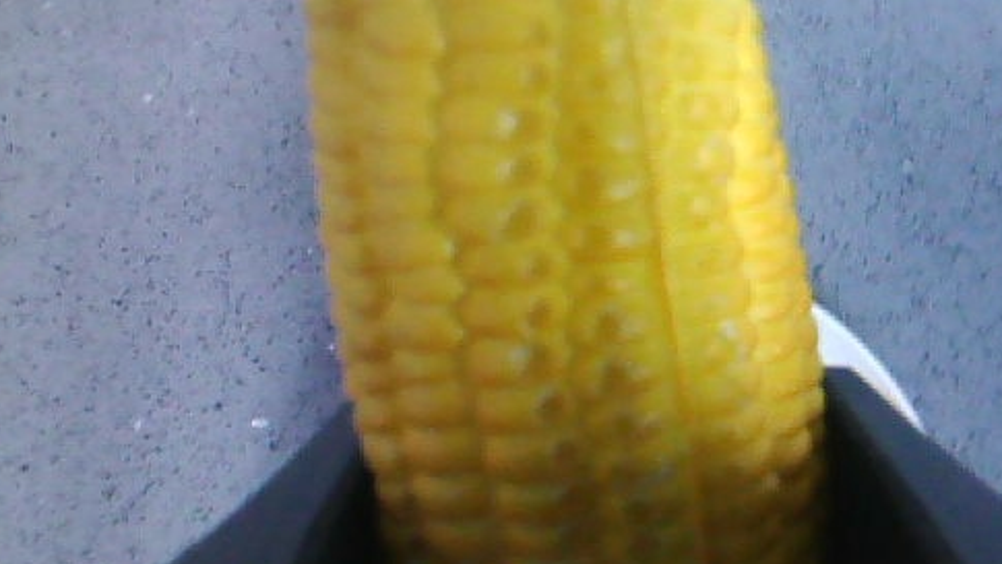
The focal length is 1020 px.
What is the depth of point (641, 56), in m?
0.09
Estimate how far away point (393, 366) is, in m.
0.09
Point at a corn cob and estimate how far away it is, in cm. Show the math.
Position in the image: (560, 224)
Edges: (328, 261), (790, 197)
Size in pixels = √((790 - 328)² + (261 - 197)²) = 466 px
True size ≈ 4.4 cm
Distance = focal length × true size / size in pixels = 1020 × 4.4 / 466 = 9.6 cm
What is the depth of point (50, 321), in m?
0.36
